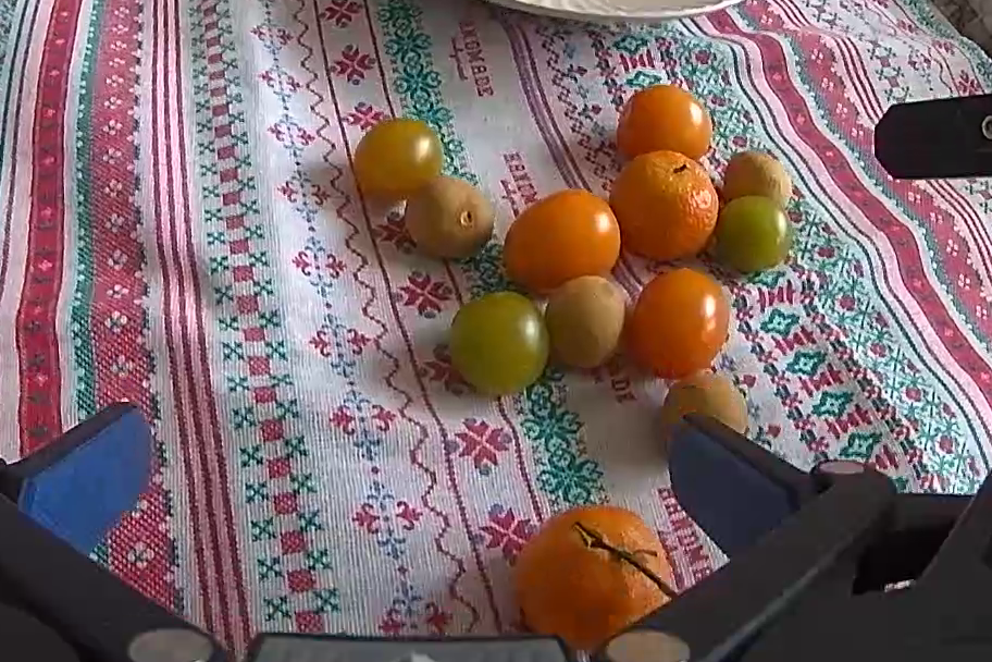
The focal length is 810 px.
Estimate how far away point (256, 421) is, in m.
0.221
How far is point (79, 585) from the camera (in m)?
0.071
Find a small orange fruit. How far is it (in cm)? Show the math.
Position in the image: (661, 197)
Opposite edges: (611, 205), (718, 205)
Size in the image = 718 - 611 = 107 px
Physical size: about 3.7 cm
Distance from the camera = focal length * physical size / size in the image = 810 * 3.7 / 107 = 28.0 cm
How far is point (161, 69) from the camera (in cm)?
31.9
